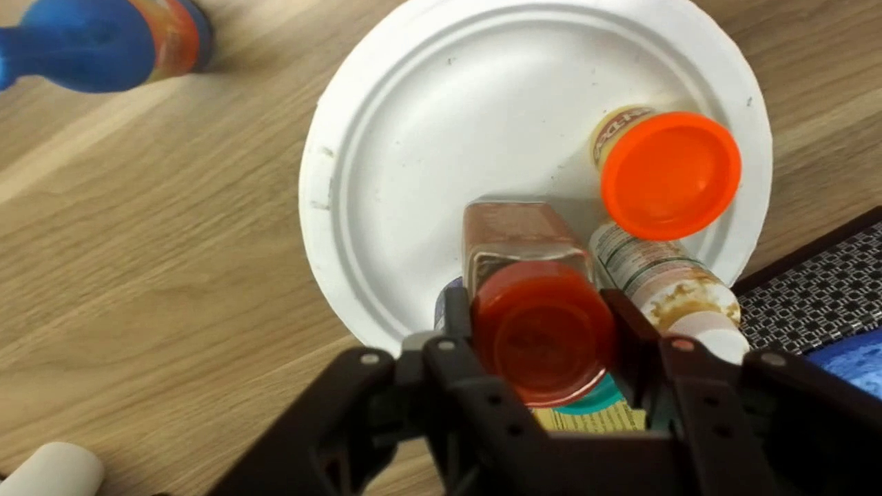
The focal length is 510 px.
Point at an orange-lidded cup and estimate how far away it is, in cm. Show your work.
Location: (668, 176)
Edges: (598, 169), (740, 182)
Span in pixels = √((740 - 598)² + (182 - 169)²) = 143 px
Real span ≈ 5.3 cm
Distance from the camera = focal length · real span / span in pixels = 510 · 5.3 / 143 = 18.9 cm
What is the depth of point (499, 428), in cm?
8.9
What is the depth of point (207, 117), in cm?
23.8
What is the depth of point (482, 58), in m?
0.223
